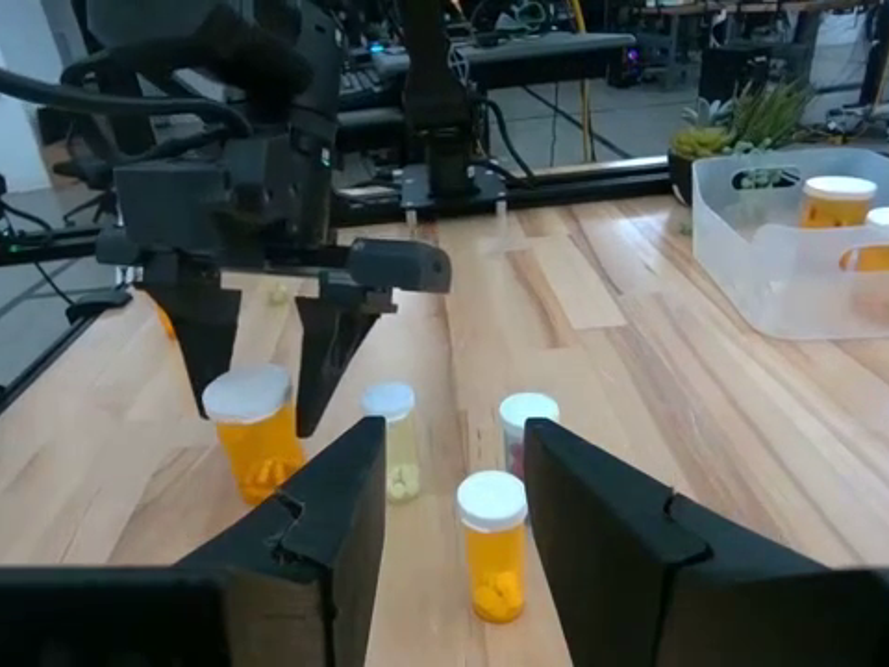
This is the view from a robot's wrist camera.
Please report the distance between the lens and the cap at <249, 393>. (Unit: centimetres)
30.4 centimetres.
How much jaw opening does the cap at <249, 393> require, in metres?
0.044 metres or so.
